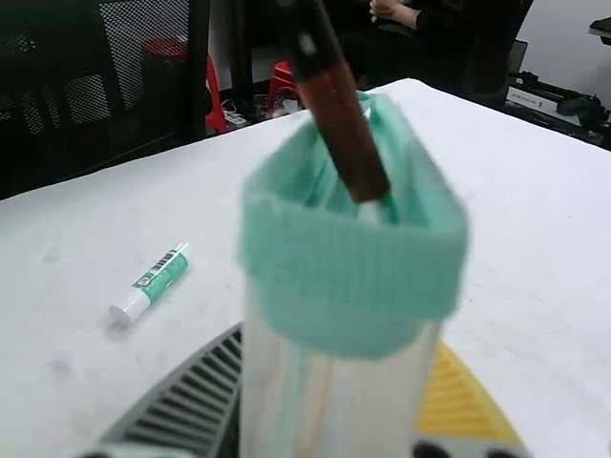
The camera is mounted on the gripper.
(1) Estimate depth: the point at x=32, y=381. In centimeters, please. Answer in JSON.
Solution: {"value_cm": 28.1}
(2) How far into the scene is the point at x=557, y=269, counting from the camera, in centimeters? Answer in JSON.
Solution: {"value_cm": 37.0}
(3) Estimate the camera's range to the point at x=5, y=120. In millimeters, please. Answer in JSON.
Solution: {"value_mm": 517}
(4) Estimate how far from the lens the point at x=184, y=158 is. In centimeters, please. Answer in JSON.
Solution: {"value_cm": 50.4}
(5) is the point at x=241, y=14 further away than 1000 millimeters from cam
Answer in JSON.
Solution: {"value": true}
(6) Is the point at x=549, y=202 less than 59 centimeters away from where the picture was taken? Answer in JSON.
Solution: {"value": true}
